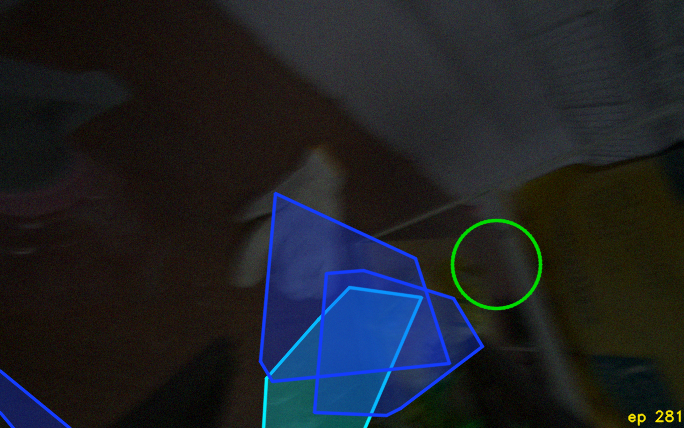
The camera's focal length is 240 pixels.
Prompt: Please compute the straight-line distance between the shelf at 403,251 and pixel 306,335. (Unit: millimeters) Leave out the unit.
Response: 180

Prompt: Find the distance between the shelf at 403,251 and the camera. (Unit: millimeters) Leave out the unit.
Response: 367

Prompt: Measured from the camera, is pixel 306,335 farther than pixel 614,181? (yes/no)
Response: Yes.

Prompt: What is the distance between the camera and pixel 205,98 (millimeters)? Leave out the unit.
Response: 286

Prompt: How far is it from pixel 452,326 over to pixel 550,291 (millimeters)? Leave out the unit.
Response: 212

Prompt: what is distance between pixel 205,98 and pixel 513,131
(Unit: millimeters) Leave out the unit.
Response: 560

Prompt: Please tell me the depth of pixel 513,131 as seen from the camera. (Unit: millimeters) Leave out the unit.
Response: 500

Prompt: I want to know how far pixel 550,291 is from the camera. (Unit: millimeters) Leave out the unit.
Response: 172

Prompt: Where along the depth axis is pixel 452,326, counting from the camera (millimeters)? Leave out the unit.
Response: 356

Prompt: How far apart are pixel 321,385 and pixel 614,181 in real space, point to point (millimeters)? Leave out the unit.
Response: 298

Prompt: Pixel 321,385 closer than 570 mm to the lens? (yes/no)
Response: Yes.

